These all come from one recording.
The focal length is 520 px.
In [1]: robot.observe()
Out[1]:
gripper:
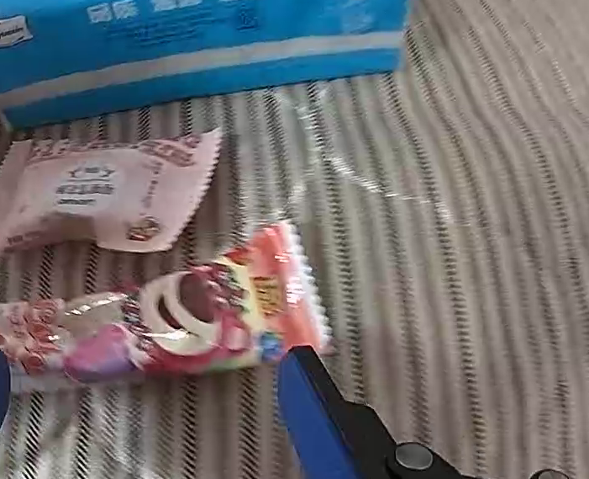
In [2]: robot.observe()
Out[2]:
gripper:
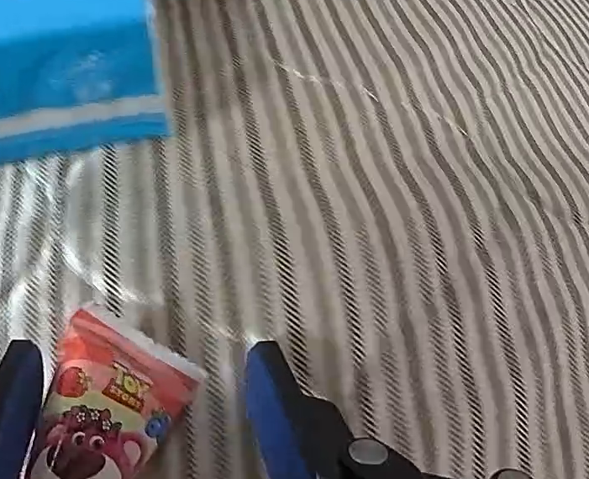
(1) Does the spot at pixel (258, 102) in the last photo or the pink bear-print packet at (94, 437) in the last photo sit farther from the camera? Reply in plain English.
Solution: Seen from the camera, of the spot at pixel (258, 102) in the last photo and the pink bear-print packet at (94, 437) in the last photo the further one is the spot at pixel (258, 102) in the last photo.
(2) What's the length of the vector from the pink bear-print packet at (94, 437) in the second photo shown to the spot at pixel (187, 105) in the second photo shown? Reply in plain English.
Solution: The estimated distance from the spot at pixel (187, 105) in the second photo shown to the pink bear-print packet at (94, 437) in the second photo shown is 11.7 centimetres.
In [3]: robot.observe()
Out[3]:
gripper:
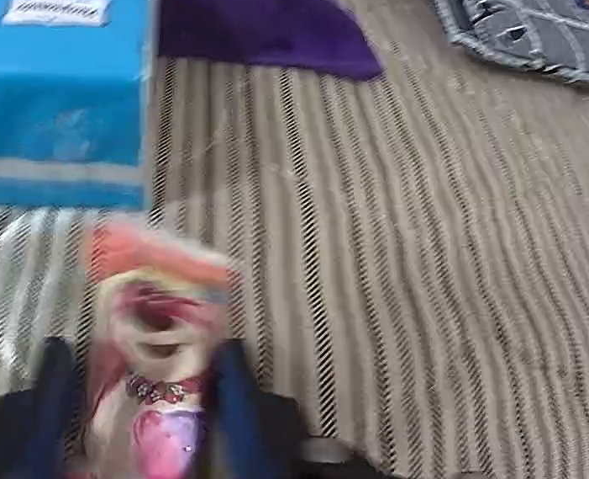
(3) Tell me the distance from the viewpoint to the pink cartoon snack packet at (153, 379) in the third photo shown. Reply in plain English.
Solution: Along the camera's viewing axis, the pink cartoon snack packet at (153, 379) in the third photo shown is 10.1 centimetres out.
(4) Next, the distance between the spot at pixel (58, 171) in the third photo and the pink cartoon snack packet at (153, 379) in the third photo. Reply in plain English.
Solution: The real-world distance between the spot at pixel (58, 171) in the third photo and the pink cartoon snack packet at (153, 379) in the third photo is approximately 6.7 centimetres.
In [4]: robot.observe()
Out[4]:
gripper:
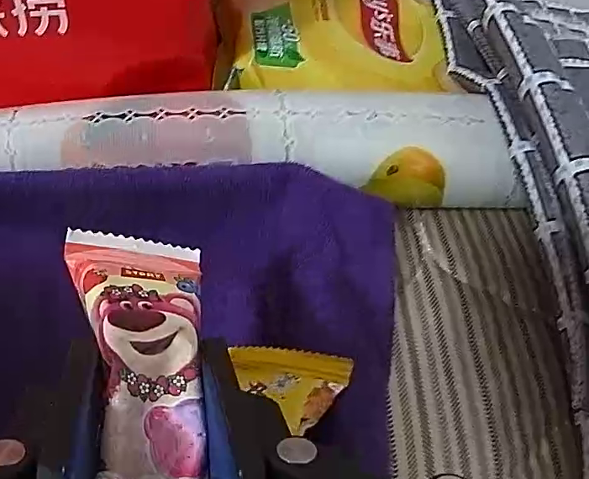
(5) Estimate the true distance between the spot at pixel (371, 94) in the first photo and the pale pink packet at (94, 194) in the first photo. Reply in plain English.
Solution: The straight-line distance between the spot at pixel (371, 94) in the first photo and the pale pink packet at (94, 194) in the first photo is 10.9 centimetres.
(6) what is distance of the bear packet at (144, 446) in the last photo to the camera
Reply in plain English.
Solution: From where the picture was taken, the bear packet at (144, 446) in the last photo is about 9.4 centimetres away.
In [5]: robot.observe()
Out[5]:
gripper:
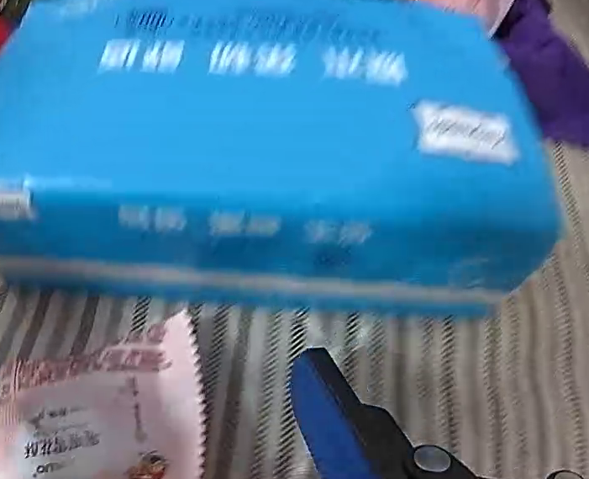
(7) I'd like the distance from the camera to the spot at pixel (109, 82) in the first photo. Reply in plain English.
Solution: The estimated depth of the spot at pixel (109, 82) in the first photo from the camera is 17.0 centimetres.
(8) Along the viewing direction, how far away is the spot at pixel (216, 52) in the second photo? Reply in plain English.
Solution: The camera sees the spot at pixel (216, 52) in the second photo at a depth of 18.9 centimetres.
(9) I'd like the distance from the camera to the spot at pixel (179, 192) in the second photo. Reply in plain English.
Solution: From the look of it, the spot at pixel (179, 192) in the second photo is 15.7 centimetres from the camera.
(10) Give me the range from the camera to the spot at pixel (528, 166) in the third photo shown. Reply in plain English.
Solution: The scene depth at the spot at pixel (528, 166) in the third photo shown is 22.0 centimetres.
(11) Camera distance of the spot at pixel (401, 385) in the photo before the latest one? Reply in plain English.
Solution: Along the camera's viewing axis, the spot at pixel (401, 385) in the photo before the latest one is 21.0 centimetres out.
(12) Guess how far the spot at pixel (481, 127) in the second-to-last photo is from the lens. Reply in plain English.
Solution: The z-distance from the camera to the spot at pixel (481, 127) in the second-to-last photo is 25.0 centimetres.
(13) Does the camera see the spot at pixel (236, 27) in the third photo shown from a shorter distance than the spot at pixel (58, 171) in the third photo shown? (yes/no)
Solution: no
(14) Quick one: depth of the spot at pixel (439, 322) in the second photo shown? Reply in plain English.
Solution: In camera coordinates, the spot at pixel (439, 322) in the second photo shown has a depth of 14.7 centimetres.
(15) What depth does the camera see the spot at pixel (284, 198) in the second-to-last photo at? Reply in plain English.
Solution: Looking through the camera, the spot at pixel (284, 198) in the second-to-last photo is about 22.0 centimetres away.
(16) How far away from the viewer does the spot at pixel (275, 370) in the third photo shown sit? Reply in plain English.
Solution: The spot at pixel (275, 370) in the third photo shown is at a depth of 13.5 centimetres.
